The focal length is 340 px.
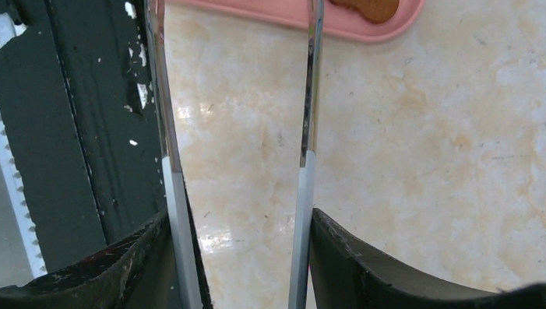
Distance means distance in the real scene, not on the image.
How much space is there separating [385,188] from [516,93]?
4.52 inches

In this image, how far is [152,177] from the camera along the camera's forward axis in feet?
0.818

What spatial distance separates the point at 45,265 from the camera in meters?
0.247

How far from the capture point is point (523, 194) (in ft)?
0.861

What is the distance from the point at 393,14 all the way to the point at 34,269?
328 millimetres

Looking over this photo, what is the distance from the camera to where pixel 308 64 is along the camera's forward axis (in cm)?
24.7

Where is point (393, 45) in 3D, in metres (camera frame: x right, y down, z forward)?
(0.086, -0.078, 0.249)

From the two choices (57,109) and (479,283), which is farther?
(479,283)

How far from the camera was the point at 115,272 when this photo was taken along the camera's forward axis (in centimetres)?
7.7

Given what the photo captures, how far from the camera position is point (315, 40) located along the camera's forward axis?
243 mm

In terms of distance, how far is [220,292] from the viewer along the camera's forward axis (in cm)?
26.2

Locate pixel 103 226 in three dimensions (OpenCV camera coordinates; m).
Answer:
(-0.131, 0.055, 0.249)

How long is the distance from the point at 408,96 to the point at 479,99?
52 mm

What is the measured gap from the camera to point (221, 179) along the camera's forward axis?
254mm

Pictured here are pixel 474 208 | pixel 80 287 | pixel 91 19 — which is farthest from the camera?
pixel 474 208

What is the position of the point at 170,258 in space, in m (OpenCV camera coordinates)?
(-0.039, 0.040, 0.124)

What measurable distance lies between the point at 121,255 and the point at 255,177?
0.170m

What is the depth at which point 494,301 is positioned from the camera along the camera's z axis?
0.042 m

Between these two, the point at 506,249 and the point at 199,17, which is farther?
the point at 506,249

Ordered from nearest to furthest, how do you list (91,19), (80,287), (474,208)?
(80,287), (91,19), (474,208)

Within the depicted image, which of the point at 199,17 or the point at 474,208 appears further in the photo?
the point at 474,208

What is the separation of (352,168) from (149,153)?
0.499 ft
